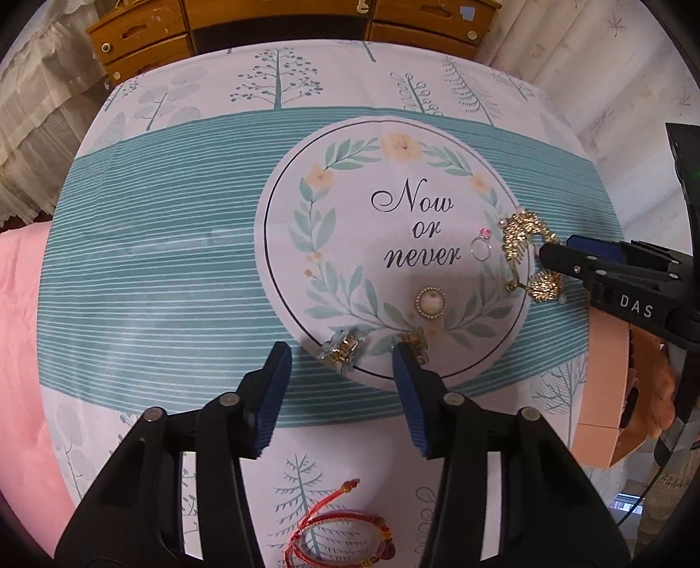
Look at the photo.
Query: Which has the lower depth value, pixel (463, 164) or pixel (494, 366)?
[A] pixel (463, 164)
[B] pixel (494, 366)
Result: B
Query: What's the range from the camera to pixel (149, 208)?
[A] 35.4 centimeters
[B] 15.3 centimeters
[C] 53.7 centimeters
[D] 23.3 centimeters
Result: B
Query: How far away from the viewer does pixel (397, 272) sit?
[A] 28.9 centimeters
[B] 15.8 centimeters
Result: B
Query: Find the depth of pixel (327, 324).
[A] 26.2 centimeters
[B] 14.6 centimeters
[C] 47.3 centimeters
Result: B
Query: please estimate depth for pixel (461, 355)
[A] 21.2 centimeters
[B] 14.8 centimeters
Result: B
Query: How far off is pixel (397, 272) from pixel (149, 208)?
[A] 56.7 centimeters
[B] 31.8 centimeters
[C] 17.8 centimeters
Result: C
Query: Distance of pixel (565, 320) from the lens?
[A] 34.5 centimeters
[B] 16.2 centimeters
Result: B
